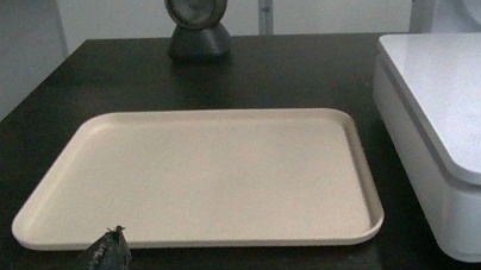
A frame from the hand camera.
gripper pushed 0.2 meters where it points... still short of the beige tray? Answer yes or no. yes
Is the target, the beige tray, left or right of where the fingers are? left
